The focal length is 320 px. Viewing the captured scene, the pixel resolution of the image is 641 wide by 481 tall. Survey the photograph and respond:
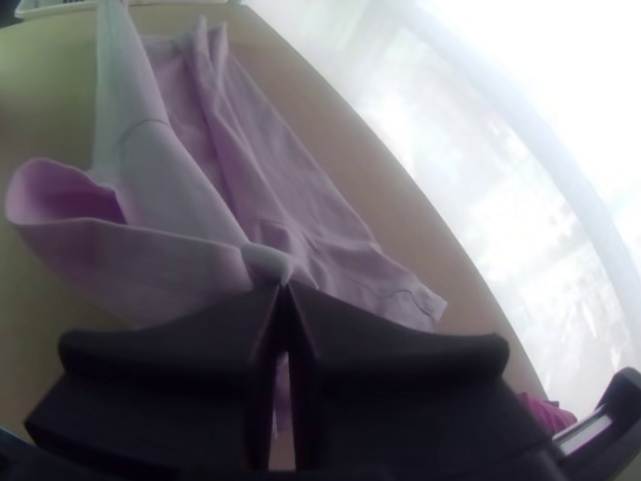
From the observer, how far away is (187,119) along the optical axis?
353 millimetres

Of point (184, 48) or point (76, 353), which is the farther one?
point (184, 48)

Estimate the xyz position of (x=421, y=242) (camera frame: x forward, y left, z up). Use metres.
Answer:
(0.427, -0.139, -0.005)

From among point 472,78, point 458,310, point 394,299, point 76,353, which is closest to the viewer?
point 76,353

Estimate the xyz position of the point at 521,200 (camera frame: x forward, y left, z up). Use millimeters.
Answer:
(557, -415, 69)

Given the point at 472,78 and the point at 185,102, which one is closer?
the point at 185,102

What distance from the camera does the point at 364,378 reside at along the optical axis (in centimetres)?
4.1

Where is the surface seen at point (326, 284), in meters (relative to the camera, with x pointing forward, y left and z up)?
(0.302, -0.006, -0.042)

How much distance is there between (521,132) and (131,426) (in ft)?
2.24

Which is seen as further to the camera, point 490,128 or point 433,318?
point 490,128

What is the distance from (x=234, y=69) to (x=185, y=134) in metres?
0.20

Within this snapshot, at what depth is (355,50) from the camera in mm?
725

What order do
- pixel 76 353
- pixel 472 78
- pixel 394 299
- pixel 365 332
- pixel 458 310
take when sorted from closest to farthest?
pixel 76 353 → pixel 365 332 → pixel 394 299 → pixel 458 310 → pixel 472 78

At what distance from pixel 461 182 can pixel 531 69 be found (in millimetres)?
293

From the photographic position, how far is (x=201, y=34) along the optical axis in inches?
16.32

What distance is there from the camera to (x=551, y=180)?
494 mm

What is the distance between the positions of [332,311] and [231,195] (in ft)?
0.89

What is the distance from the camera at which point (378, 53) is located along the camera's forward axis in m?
0.68

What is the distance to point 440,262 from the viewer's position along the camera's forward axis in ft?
1.39

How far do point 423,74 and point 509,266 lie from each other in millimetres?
464

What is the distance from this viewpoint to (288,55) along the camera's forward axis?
0.56 meters

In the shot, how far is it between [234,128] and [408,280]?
0.26m

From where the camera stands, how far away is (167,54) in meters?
0.41
